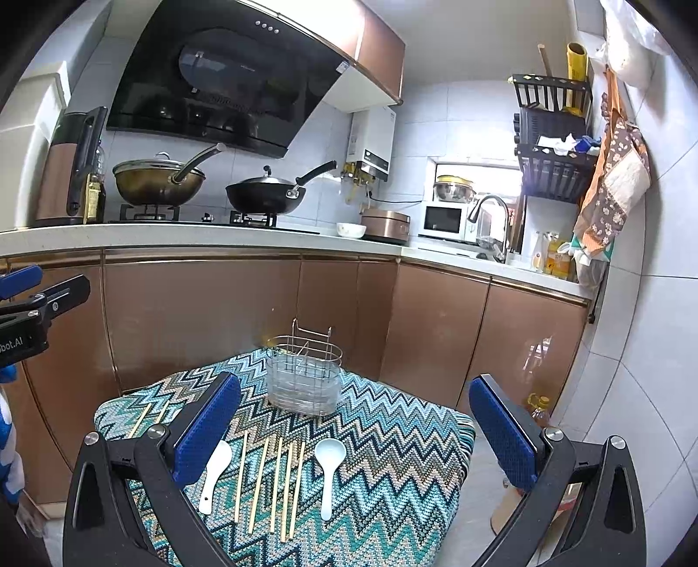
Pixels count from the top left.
Guess how far point (x=413, y=403) is from the lens. Reply in plain English.
Answer: Point (x=413, y=403) sits about 58.0 centimetres away.
how far apart point (x=197, y=214) and point (x=491, y=186)
Reply in plain English.
Answer: Close to 169.7 centimetres.
Next, the distance between point (x=449, y=161) and point (x=154, y=326). Reply in plain English.
Answer: I get 186.4 centimetres.
